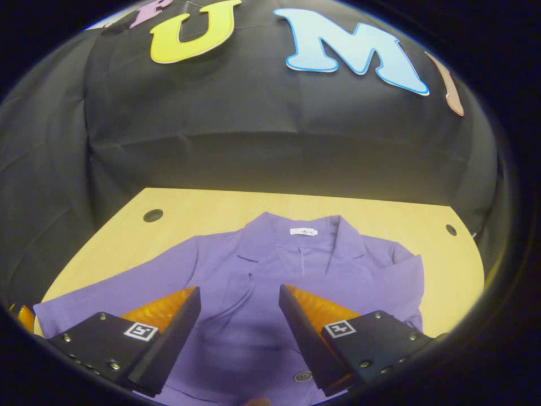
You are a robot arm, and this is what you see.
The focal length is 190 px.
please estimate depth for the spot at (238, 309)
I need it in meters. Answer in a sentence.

In this image, the depth of the spot at (238, 309) is roughly 0.203 meters.

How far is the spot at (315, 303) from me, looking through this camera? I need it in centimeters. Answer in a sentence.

Along the camera's viewing axis, the spot at (315, 303) is 10.9 centimeters out.

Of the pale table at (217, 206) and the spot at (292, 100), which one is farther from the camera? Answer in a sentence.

When the spot at (292, 100) and the pale table at (217, 206) are compared by camera distance, the farther is the pale table at (217, 206).

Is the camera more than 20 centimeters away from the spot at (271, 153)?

yes

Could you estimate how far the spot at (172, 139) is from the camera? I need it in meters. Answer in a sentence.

The camera sees the spot at (172, 139) at a depth of 0.429 meters.

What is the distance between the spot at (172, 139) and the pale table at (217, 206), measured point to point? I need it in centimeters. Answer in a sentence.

The segment joining the spot at (172, 139) and the pale table at (217, 206) has a length of 25.6 centimeters.

